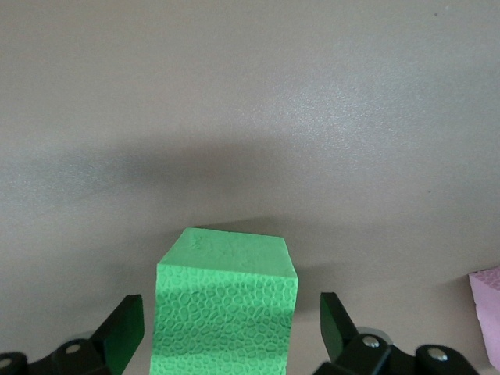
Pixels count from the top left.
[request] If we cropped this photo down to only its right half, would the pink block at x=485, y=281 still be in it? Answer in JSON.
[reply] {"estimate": "yes"}
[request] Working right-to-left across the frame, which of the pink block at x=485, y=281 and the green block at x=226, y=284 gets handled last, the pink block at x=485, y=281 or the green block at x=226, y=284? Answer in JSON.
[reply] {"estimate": "the green block"}
